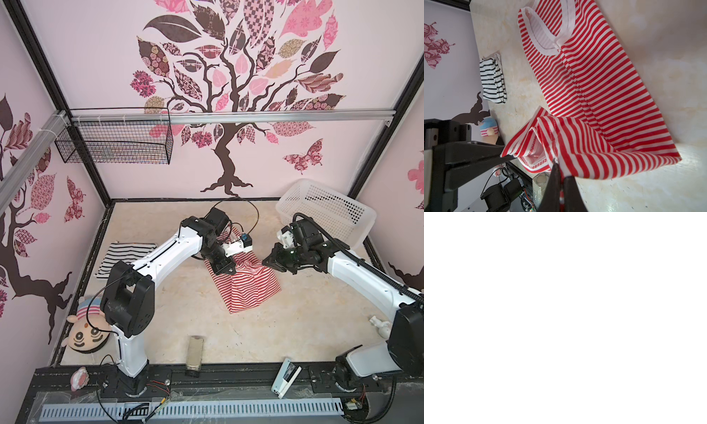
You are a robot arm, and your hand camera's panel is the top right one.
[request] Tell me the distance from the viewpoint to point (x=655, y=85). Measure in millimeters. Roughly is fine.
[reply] approx. 163 millimeters
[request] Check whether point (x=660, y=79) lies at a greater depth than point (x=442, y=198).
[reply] yes
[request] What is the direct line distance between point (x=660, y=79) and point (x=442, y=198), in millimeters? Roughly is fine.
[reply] approx. 283 millimeters
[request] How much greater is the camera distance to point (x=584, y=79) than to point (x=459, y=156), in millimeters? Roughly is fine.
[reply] approx. 77 millimeters
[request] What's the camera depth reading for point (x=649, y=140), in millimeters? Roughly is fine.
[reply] approx. 169 millimeters
